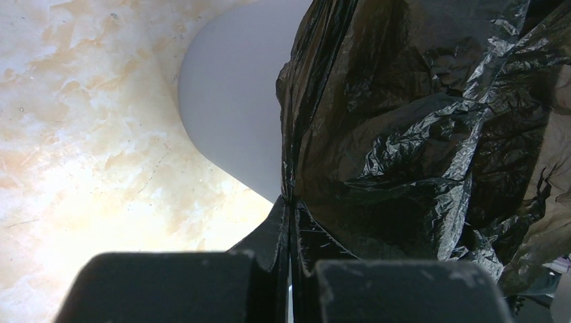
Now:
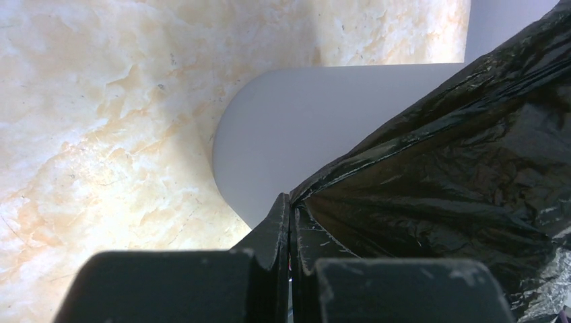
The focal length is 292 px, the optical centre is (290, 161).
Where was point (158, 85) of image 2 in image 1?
[111, 14]
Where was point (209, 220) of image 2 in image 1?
[180, 168]
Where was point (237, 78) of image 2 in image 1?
[198, 14]
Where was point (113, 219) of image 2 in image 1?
[74, 160]
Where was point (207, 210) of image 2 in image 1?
[177, 157]
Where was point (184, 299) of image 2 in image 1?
on the gripper
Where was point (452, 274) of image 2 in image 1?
on the gripper
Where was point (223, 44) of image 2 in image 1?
out of view
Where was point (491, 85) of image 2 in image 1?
out of view
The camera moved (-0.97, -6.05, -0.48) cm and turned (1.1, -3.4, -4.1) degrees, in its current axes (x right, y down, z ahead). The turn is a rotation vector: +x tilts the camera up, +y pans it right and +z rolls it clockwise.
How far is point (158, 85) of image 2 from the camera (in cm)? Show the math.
In image 1: (111, 14)
Lens distortion: small
Corrected for the turn = (111, 14) rotated by (-1.1, 3.4, 4.1) degrees = (146, 14)
Shift in y = 14 - 85 = -71 px
Pixels from centre = 14 - 161 = -147 px
Depth = (focal length · move down - pixels from centre · move ahead) / shift = (292 · (-6.05) - (-147) · (-0.48)) / (-71) = (-1766.6 - 70.56) / (-71) = -1837.16 / (-71) = 25.9 cm
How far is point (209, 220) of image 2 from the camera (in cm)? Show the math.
In image 1: (180, 168)
Lens distortion: small
Corrected for the turn = (180, 168) rotated by (-1.1, 3.4, 4.1) degrees = (199, 166)
Shift in y = 166 - 220 = -54 px
Pixels from centre = 166 - 161 = 5 px
Depth = (focal length · move down - pixels from centre · move ahead) / shift = (292 · (-6.05) - 5 · (-0.48)) / (-54) = (-1766.6 - (-2.4)) / (-54) = -1764.2 / (-54) = 32.7 cm
